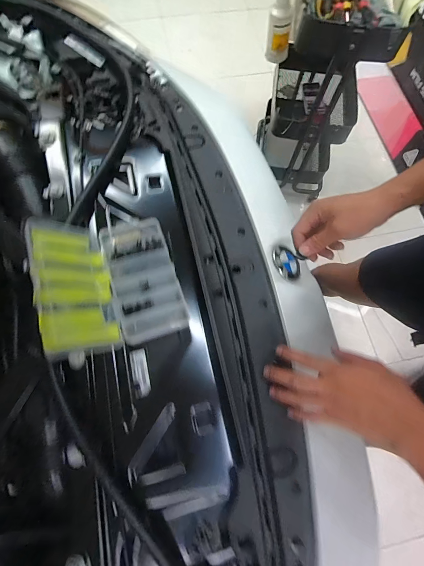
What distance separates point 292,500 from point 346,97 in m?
1.143

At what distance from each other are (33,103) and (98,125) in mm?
150

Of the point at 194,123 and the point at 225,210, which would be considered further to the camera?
the point at 194,123

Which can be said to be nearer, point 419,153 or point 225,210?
point 225,210

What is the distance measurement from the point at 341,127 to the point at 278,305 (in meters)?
0.847

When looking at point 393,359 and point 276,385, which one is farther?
point 393,359

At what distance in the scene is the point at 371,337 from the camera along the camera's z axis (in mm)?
1234

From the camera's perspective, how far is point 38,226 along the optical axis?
0.408 metres

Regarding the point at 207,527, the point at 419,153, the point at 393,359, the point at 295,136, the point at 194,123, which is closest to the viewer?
the point at 207,527

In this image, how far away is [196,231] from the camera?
1.681ft

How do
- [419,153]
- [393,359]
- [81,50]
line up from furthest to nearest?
1. [419,153]
2. [393,359]
3. [81,50]

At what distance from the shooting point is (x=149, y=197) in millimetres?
546

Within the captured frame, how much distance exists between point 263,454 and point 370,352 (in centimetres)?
101.9

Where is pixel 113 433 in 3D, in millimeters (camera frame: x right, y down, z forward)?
(-138, 211, 384)

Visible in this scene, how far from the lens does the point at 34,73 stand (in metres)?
0.596

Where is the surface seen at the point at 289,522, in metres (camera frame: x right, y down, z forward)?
(0.105, 0.322, 0.369)

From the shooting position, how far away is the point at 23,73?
0.587 m

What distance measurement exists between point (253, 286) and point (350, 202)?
190 millimetres

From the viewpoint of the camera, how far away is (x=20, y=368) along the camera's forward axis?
17.23 inches

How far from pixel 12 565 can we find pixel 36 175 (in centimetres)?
59.9

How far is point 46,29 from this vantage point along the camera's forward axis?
634 millimetres

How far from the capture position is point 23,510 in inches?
15.33

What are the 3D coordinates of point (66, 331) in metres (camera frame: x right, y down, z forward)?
(-0.192, 0.064, 0.362)
